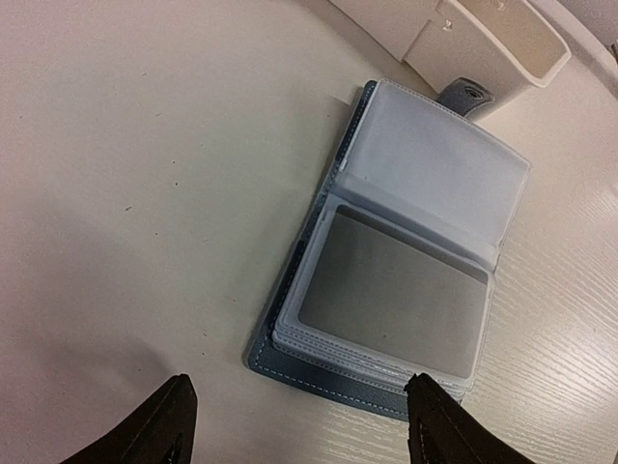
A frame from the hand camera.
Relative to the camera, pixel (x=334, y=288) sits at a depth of 5.0 in.
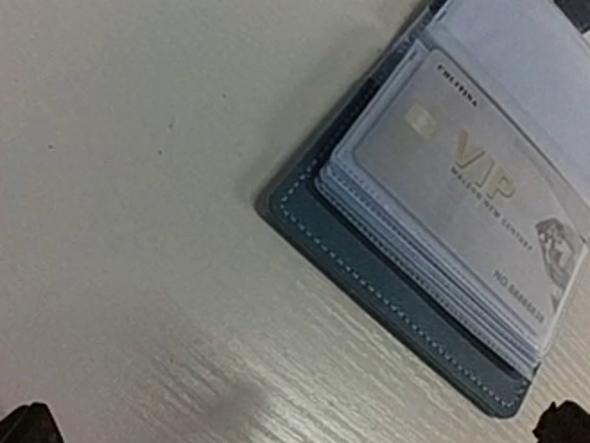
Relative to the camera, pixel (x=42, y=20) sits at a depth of 6.0 in.
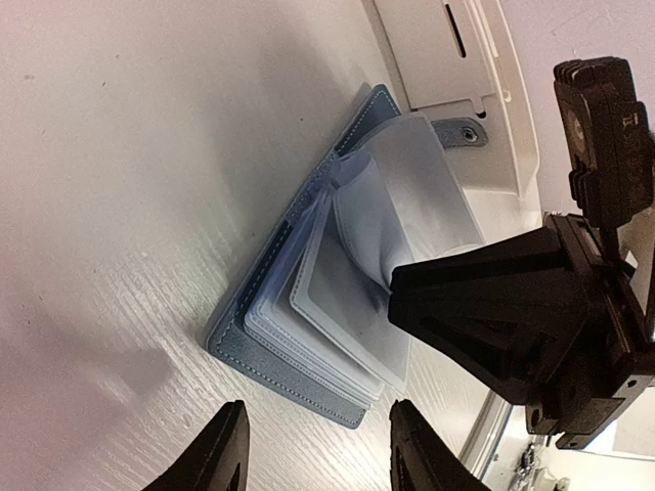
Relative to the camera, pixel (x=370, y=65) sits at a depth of 7.3 in.
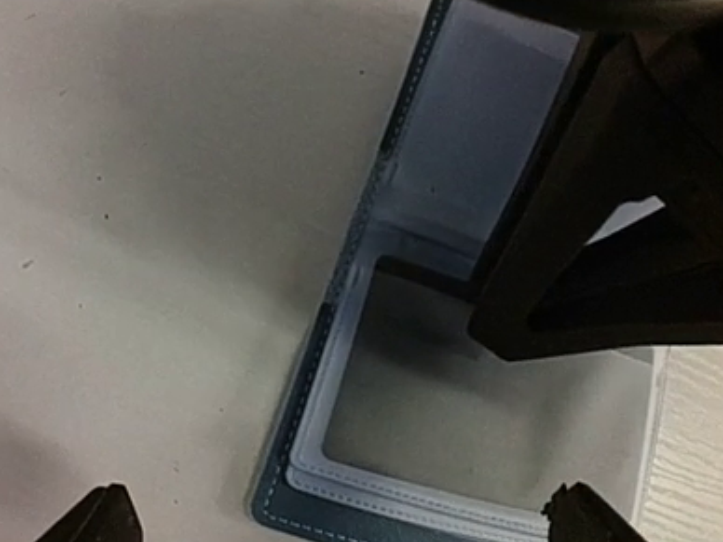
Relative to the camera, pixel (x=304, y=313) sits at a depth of 6.4 in.
